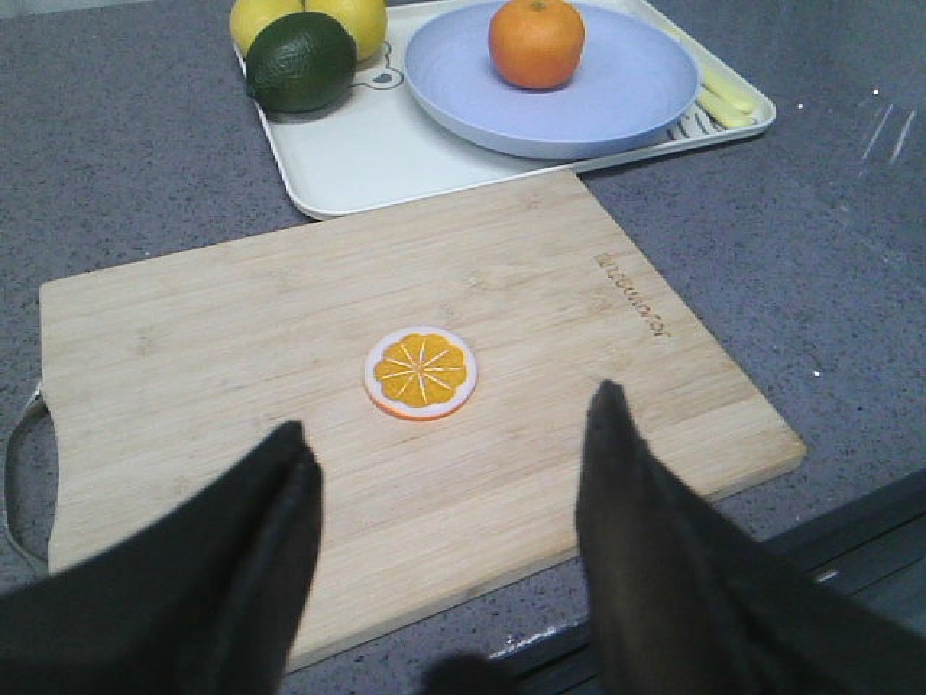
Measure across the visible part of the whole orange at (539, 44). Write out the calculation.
Physical size ≈ 6.9 cm
Edge pixels: (489, 44), (582, 44)
Size in pixels = 582 − 489 = 93 px
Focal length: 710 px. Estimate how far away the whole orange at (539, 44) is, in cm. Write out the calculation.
Distance = focal length × physical size ÷ size in pixels = 710 × 6.9 ÷ 93 = 52.7 cm
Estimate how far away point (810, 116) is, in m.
0.566
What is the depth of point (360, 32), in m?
0.546
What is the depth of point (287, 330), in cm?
37.1
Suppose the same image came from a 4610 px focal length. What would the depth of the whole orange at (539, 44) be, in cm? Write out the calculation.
Distance = focal length × physical size ÷ size in pixels = 4610 × 6.9 ÷ 93 = 342.0 cm
